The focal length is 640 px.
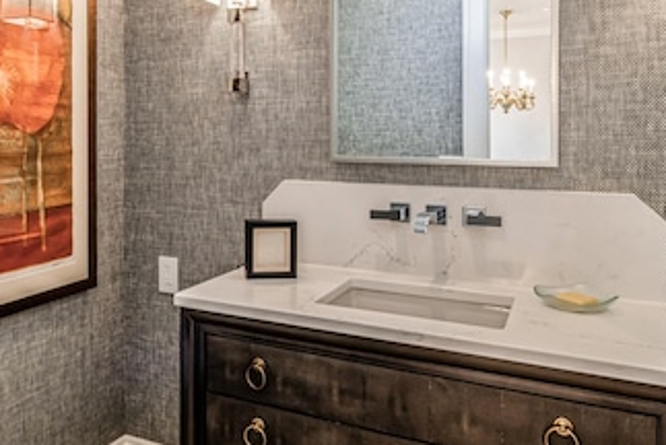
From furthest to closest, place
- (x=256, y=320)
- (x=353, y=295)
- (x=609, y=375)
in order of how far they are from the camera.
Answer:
(x=353, y=295) → (x=256, y=320) → (x=609, y=375)

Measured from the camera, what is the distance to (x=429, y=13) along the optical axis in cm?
185

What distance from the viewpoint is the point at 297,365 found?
1555 millimetres

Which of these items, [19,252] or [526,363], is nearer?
[526,363]

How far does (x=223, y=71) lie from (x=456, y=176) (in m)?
0.82

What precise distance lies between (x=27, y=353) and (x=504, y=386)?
1340 millimetres

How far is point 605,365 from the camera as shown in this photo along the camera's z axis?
1317 millimetres

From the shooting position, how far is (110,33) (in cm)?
209

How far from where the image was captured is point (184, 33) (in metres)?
2.11

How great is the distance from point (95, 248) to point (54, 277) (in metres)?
0.20

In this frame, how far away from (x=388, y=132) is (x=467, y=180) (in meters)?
0.26

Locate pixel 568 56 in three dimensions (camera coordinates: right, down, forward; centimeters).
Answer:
(60, -44, 175)

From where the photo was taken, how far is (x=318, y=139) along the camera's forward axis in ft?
6.55

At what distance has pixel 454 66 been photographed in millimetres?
1845

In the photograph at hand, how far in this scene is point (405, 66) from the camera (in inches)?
74.5

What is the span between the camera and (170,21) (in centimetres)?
212

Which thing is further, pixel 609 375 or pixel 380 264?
pixel 380 264

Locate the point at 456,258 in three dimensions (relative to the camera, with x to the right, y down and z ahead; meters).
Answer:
(0.33, 0.09, 1.88)

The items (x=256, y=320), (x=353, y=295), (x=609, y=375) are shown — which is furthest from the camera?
(x=353, y=295)

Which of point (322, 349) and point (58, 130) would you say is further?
point (58, 130)

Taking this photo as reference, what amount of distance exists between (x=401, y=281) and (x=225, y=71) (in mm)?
878

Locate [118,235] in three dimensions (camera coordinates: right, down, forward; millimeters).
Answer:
(-776, 49, 2229)

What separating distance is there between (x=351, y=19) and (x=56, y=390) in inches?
58.5
